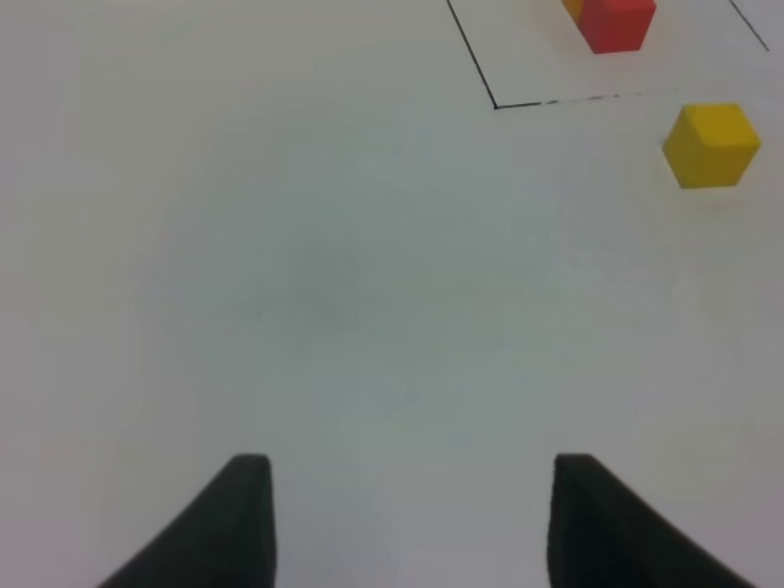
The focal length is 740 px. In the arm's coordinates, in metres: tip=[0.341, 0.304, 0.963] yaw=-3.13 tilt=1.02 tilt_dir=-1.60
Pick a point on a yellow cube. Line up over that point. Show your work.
Yellow cube: at (712, 146)
Where the gripper would land: below the image
Gap right in the image ≈ 0.212 m
Gap up in the image ≈ 0.303 m
Image right, in the arm's axes = (cos(yaw), sin(yaw)) = (cos(-3.13), sin(-3.13)) = (-1.000, -0.012)
Image up, in the arm's axes = (-sin(yaw), cos(yaw)) = (0.012, -1.000)
Move = gap right * image right + gap up * image up = 0.212 * (-1.000, -0.012) + 0.303 * (0.012, -1.000) = (-0.208, -0.306) m
New position = tip + move = (0.341, 0.304) + (-0.208, -0.306) = (0.133, -0.002) m
Length of the move = sqrt((-0.208)^2 + (-0.306)^2) = 0.370 m
Lined up before moving (within 0.02 m)? 0.370 >= 0.02, so no
